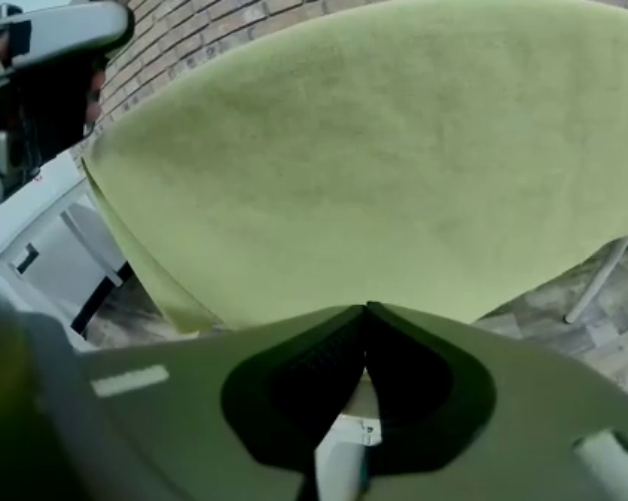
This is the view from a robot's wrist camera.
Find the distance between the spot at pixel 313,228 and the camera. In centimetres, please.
14.6 cm.
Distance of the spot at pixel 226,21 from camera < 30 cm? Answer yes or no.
No.
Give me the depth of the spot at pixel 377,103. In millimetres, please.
Roughly 87 mm from the viewpoint.
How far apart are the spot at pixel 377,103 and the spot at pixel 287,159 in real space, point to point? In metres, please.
Roughly 0.056 m.
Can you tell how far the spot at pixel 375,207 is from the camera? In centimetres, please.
Depth: 12.7 cm.
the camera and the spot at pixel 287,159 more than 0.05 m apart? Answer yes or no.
Yes.
